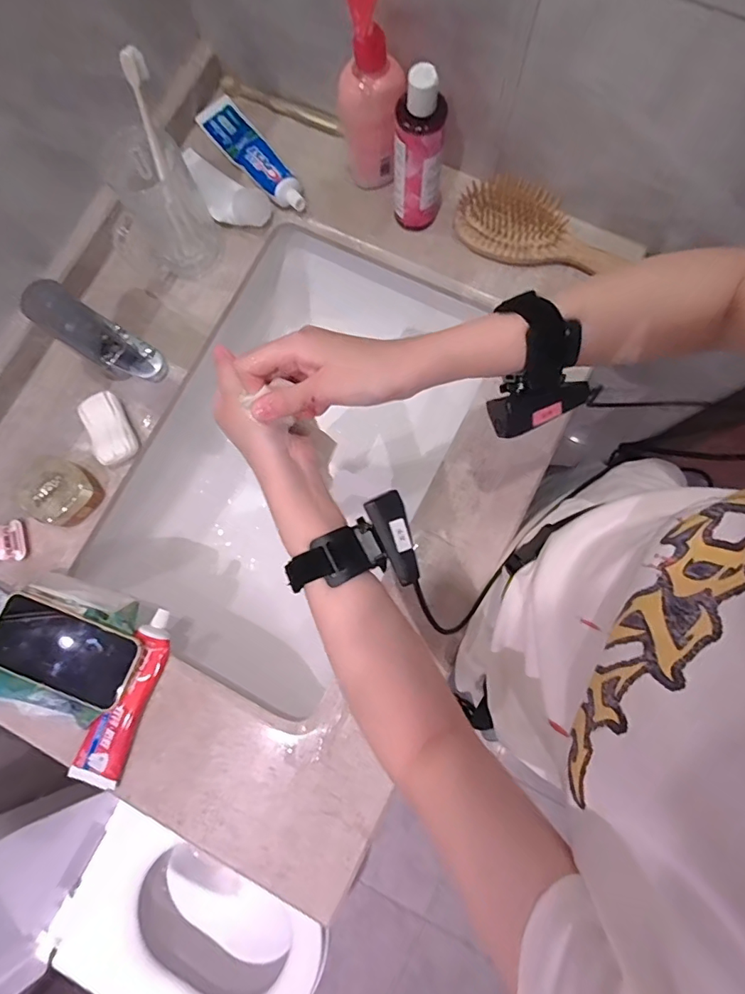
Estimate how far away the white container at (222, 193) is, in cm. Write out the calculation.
Opposite edges: (182, 157), (273, 212)
Physical size ≈ 12.9 cm
Size in pixels = sqrt((273 - 182)^2 + (212 - 157)^2) = 106 px
Focal length ≈ 480 px
Distance from the camera = focal length * physical size / size in pixels = 480 * 12.9 / 106 = 58.4 cm
